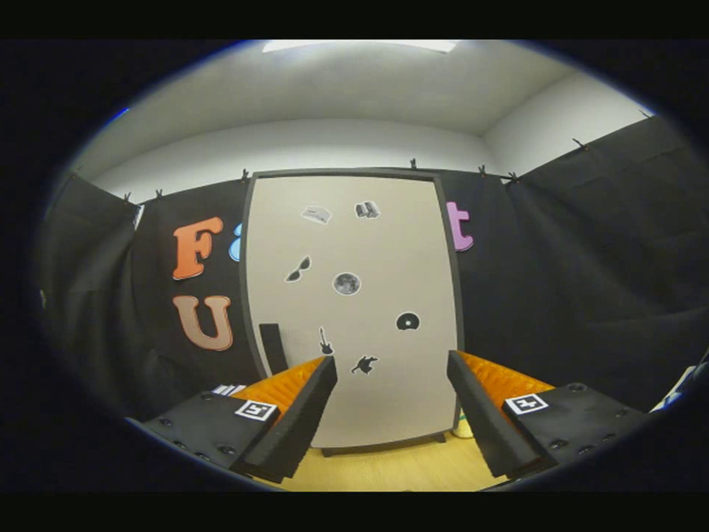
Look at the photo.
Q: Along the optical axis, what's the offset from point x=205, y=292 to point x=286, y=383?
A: approximately -804 millimeters
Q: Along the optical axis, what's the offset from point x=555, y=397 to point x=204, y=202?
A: approximately 917 millimeters
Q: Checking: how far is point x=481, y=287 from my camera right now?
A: approximately 1069 millimeters
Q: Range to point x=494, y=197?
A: approximately 1135 millimeters
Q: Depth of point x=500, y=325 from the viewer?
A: approximately 1051 millimeters
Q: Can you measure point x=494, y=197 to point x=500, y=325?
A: approximately 807 millimeters
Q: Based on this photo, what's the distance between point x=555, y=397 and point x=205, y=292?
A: approximately 1127 millimeters
